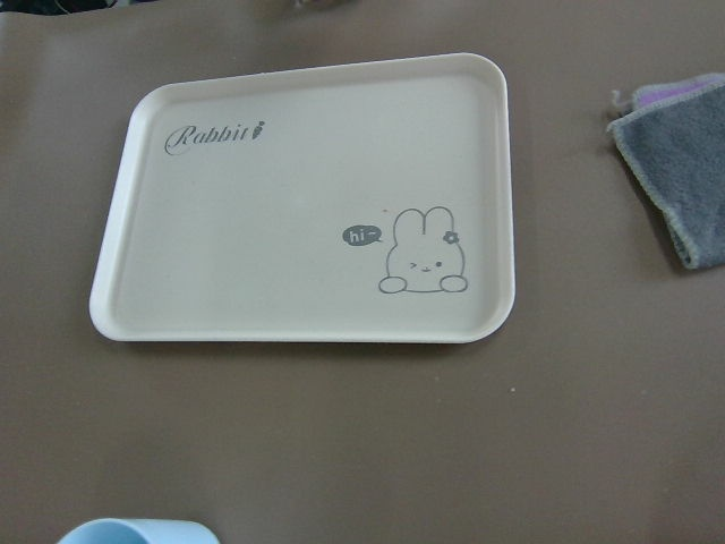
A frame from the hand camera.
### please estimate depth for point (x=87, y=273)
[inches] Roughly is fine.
around 16 inches

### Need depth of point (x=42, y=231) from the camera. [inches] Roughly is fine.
around 17 inches

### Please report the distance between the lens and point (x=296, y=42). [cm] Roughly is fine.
around 45 centimetres

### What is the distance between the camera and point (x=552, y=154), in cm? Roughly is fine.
around 37 centimetres

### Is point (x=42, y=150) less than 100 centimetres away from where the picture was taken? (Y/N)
Y

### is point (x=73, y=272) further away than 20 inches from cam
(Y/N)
N

